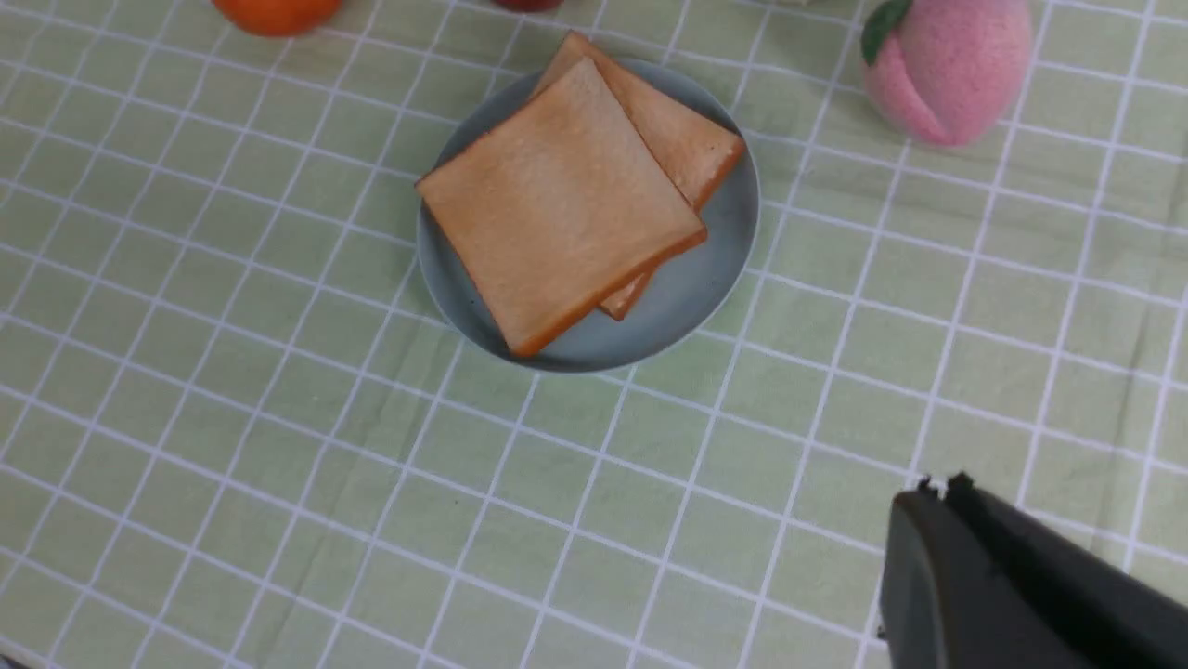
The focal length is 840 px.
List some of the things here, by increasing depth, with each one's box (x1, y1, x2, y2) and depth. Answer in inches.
pink peach: [862, 0, 1032, 146], 15.1 in
bread slice: [532, 32, 745, 320], 16.8 in
bread slice: [416, 59, 706, 357], 16.8 in
gray plate: [418, 60, 760, 373], 17.2 in

